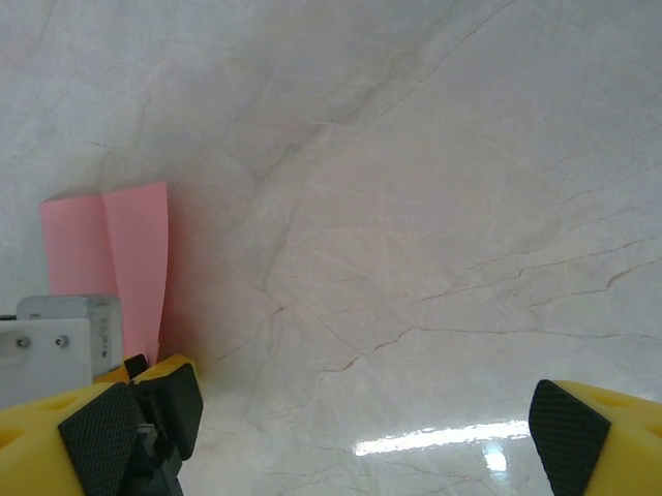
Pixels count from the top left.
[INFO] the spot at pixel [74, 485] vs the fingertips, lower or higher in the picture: lower
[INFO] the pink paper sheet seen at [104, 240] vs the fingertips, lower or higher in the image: higher
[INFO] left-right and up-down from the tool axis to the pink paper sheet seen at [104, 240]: 180 millimeters left / 64 millimeters down
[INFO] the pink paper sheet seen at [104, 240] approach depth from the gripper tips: 225 millimeters
